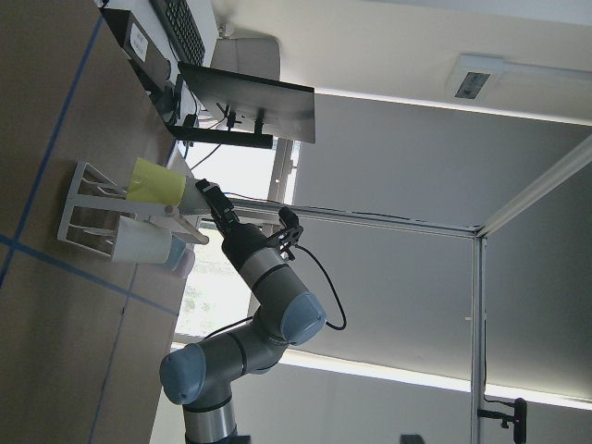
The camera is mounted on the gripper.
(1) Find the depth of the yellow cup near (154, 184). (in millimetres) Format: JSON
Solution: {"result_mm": 706}
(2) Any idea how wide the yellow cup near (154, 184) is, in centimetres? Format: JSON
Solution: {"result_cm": 8.3}
